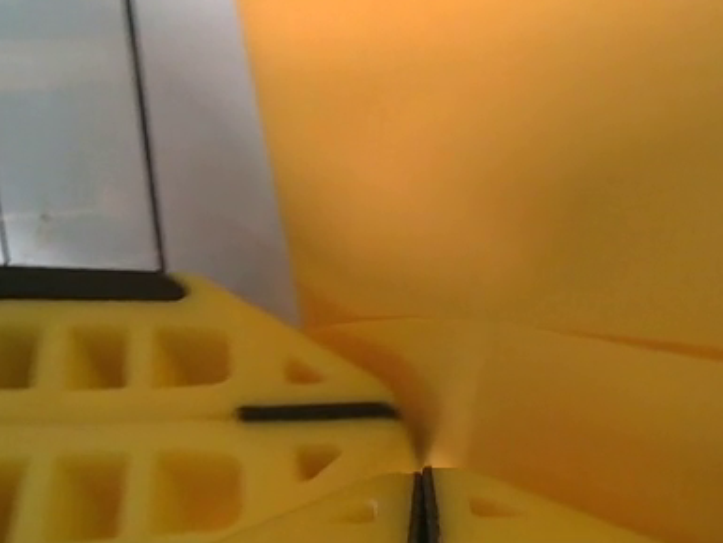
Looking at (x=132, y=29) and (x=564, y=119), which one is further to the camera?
(x=132, y=29)

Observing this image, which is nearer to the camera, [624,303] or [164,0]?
[624,303]

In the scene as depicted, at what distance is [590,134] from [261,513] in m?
0.057

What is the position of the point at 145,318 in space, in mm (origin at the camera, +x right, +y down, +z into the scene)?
(-30, 6, 105)

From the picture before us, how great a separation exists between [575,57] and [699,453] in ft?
0.145

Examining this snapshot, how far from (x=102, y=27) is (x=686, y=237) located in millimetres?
129

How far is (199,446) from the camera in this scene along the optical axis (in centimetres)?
9.3

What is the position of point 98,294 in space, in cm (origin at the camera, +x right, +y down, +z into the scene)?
(-3.7, 0.3, 10.7)

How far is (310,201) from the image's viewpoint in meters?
0.116

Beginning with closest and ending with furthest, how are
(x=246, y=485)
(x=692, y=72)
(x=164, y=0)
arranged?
(x=692, y=72) → (x=246, y=485) → (x=164, y=0)

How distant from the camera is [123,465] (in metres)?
0.091

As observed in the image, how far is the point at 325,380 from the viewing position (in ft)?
0.339

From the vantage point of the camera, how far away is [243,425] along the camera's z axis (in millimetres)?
96

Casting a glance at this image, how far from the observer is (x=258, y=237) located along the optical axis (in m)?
0.130

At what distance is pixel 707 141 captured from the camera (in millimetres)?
69

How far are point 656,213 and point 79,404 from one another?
7.1 cm

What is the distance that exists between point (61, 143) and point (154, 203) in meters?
0.046

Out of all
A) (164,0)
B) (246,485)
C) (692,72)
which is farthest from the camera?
(164,0)

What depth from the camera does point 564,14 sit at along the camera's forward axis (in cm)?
7.7

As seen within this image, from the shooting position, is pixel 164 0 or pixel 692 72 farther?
pixel 164 0

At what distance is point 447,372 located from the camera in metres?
0.102

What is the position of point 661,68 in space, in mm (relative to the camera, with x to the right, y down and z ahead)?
(30, -20, 70)
